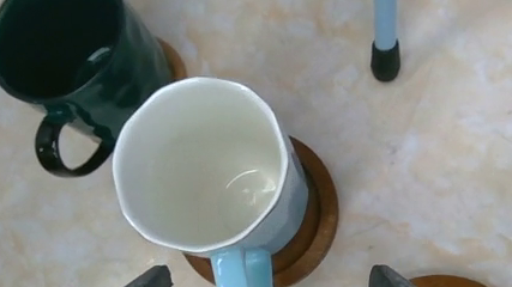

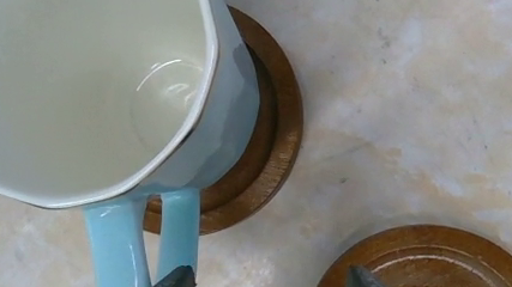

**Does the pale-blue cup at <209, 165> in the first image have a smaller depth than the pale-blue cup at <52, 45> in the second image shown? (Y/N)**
N

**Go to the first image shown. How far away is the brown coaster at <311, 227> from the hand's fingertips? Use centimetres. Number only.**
18.3

